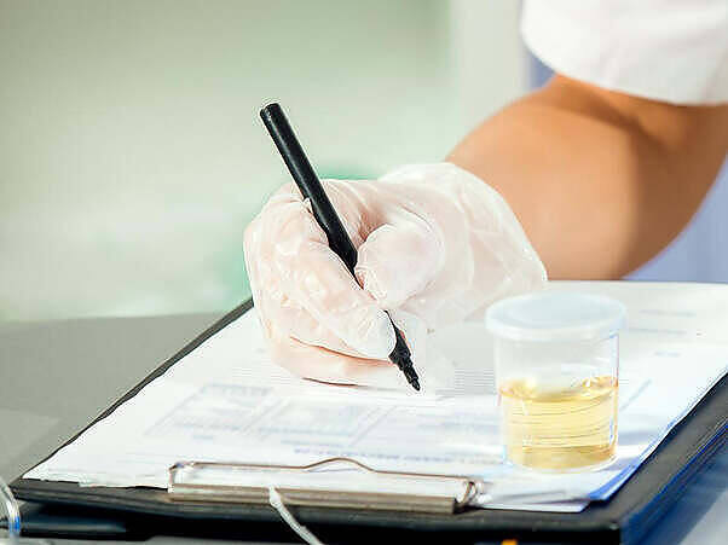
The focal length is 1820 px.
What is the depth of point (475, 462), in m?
0.718
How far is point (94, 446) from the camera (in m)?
0.767
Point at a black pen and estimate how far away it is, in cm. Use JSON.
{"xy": [325, 214], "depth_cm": 83.7}
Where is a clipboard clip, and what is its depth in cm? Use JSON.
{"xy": [322, 486], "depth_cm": 70.0}
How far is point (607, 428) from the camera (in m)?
0.708
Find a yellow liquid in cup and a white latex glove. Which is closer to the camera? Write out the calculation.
Yellow liquid in cup: pixel (559, 423), depth ≈ 70.1 cm
White latex glove: pixel (397, 270), depth ≈ 83.8 cm
Depths: 70.1 < 83.8
Closer to the camera: yellow liquid in cup
